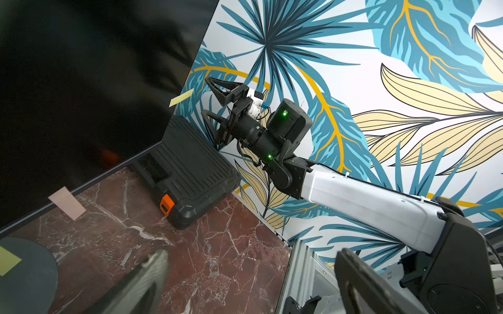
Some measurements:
[request] I need to know whether the pink sticky note @ [61, 197] is less than 13 centimetres from the hand's fingertips. True or false?
[reply] false
[request] In the wrist camera image, what side-to-side and up-down translation aligns the tool tip with the yellow sticky note @ [175, 100]?
[reply] 15.1 centimetres to the left, then 2.2 centimetres up
[request] How far is the yellow sticky note @ [175, 100] in front of your fingers, counting only the direction they point?
[reply] about 30.0 centimetres
